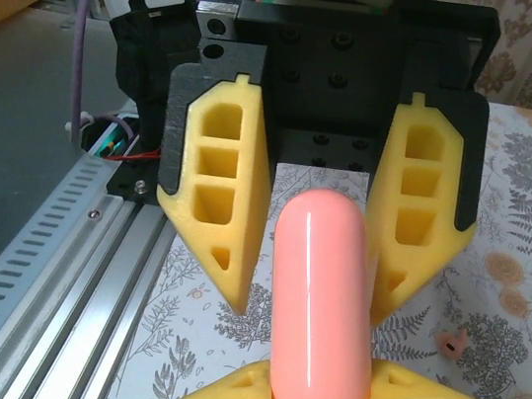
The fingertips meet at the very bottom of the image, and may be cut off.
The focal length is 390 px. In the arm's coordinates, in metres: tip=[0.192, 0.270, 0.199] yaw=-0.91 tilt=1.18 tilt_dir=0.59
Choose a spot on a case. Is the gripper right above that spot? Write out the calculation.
Case: at (321, 326)
Spot straight below the gripper: (318, 383)
Gap right in the image ≈ -0.004 m
Gap up in the image ≈ 0.000 m
Image right, in the arm's axes = (cos(yaw), sin(yaw)) = (cos(-0.91), sin(-0.91)) = (0.614, -0.790)
Image up, in the arm's axes = (-sin(yaw), cos(yaw)) = (0.790, 0.614)
Move = gap right × image right + gap up × image up = -0.004 × (0.614, -0.790) + 0.000 × (0.790, 0.614) = (-0.002, 0.003) m
Goal = tip + move = (0.192, 0.270) + (-0.002, 0.003) = (0.190, 0.273) m
Distance to move = √((-0.002)² + 0.003²) = 0.004 m
Lined up (within 0.02 m)? 0.004 < 0.02, so yes
